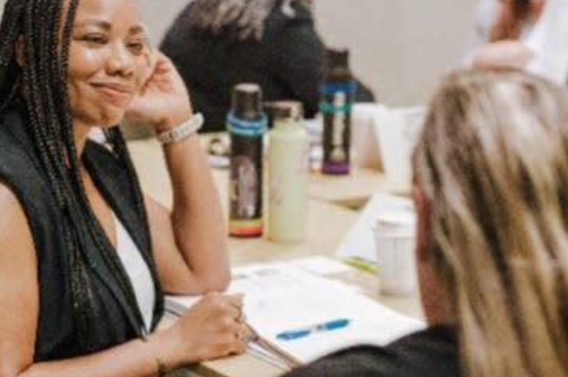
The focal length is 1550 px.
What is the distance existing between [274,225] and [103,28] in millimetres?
658

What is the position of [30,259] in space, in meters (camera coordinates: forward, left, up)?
(1.83, 0.30, -0.08)

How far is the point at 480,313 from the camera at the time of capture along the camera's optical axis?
44.6 inches

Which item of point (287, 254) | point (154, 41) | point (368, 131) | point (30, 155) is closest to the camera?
point (30, 155)

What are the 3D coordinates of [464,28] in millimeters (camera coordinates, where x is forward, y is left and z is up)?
(6263, -725, 641)

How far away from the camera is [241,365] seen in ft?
6.42

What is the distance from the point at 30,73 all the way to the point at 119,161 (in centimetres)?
27

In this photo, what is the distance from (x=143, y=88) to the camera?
7.60 feet

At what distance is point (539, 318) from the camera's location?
44.0 inches

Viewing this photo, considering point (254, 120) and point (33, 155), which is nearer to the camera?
point (33, 155)

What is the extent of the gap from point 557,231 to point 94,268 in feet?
3.03

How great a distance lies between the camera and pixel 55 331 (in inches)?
74.2

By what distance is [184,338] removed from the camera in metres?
1.95

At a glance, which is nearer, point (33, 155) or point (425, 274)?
point (425, 274)

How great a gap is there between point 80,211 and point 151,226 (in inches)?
13.8

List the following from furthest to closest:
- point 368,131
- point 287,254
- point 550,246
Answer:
point 368,131 > point 287,254 > point 550,246

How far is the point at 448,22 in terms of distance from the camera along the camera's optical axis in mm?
6224

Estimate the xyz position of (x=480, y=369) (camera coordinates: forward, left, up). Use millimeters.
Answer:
(1120, -142, -131)

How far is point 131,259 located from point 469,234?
3.33ft

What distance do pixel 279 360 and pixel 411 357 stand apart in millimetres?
799

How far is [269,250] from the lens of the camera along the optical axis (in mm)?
2553

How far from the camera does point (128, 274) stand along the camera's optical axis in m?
2.05

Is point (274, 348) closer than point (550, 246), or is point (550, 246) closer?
point (550, 246)
